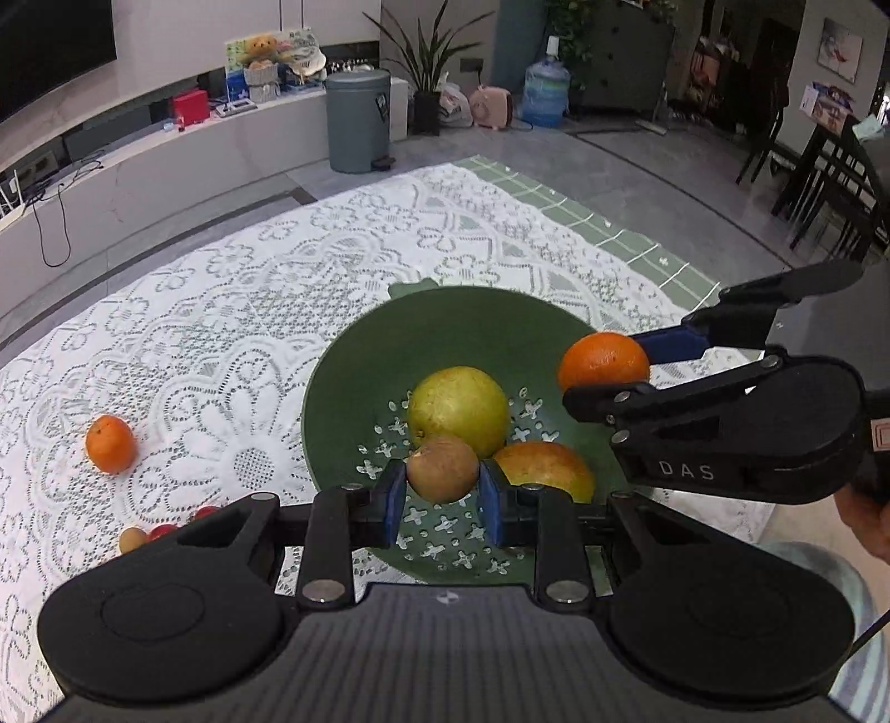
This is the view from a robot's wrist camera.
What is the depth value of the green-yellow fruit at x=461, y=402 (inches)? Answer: I'd estimate 9.4 in.
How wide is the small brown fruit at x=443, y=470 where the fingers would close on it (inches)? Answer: roughly 1.0 in
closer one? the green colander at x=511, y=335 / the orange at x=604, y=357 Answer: The closer one is the orange.
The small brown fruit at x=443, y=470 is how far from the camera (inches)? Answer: The camera is 5.6 in from the small brown fruit at x=443, y=470.
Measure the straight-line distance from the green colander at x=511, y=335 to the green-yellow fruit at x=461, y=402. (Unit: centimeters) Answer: approx 7.5 cm
